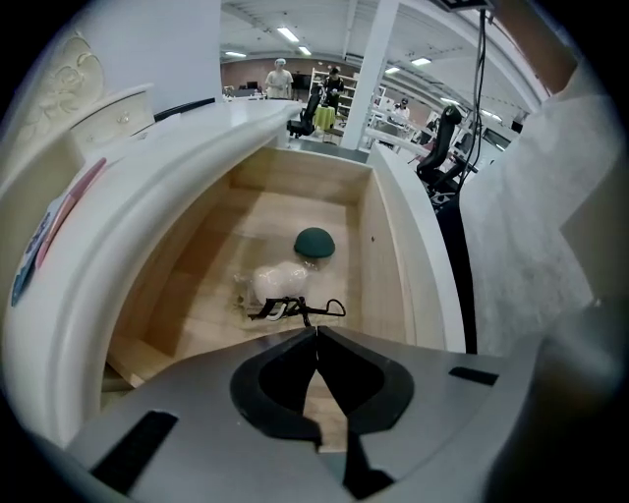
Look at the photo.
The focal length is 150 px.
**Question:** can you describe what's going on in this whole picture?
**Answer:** a gripper with black jaws is poised over an open drawer holding a dark green rounded object, something pale in clear plastic and a black wiry item. the drawer is part of curvy white furniture, and behind it is a big bright room with people, black chairs and shelves.

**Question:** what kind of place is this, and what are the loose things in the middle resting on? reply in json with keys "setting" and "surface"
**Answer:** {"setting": "large indoor workspace", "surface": "light wood bottom of an open drawer"}

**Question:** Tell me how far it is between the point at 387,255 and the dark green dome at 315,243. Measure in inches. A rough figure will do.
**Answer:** 4 inches

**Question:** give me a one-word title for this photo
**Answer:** drawer

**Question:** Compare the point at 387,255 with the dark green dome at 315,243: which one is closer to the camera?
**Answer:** the point at 387,255

